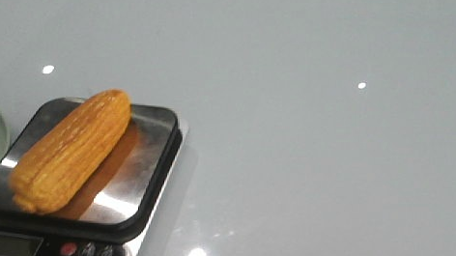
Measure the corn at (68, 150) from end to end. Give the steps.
Actual size ≈ 12.7 cm
Opposite edges: (20, 208), (120, 91)
Size in the image = √((120 - 20)² + (208 - 91)²) = 154 px
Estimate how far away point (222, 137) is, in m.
0.468
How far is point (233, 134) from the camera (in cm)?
47.1
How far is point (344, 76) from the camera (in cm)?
52.5
